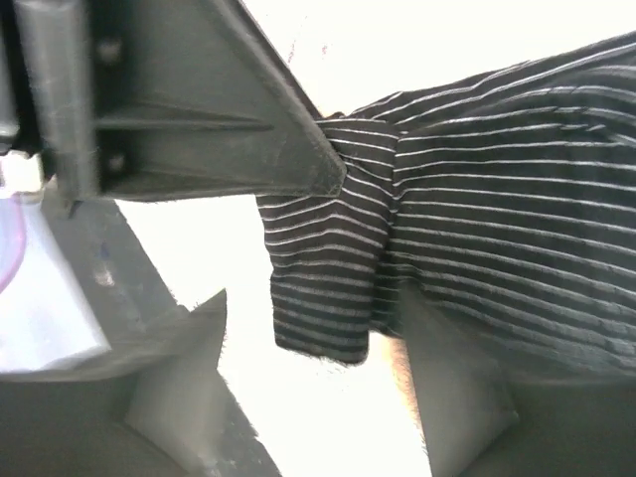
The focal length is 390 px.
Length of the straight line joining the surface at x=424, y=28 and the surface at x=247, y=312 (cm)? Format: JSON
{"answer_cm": 16.2}
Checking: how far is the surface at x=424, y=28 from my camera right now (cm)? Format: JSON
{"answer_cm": 14.1}
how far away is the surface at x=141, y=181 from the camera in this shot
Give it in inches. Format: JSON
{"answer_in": 4.5}
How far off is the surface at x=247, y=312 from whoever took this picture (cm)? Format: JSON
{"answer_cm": 22.0}
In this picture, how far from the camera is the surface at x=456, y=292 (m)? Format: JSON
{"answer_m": 0.137}
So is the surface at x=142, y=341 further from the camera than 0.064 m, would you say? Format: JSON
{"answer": true}
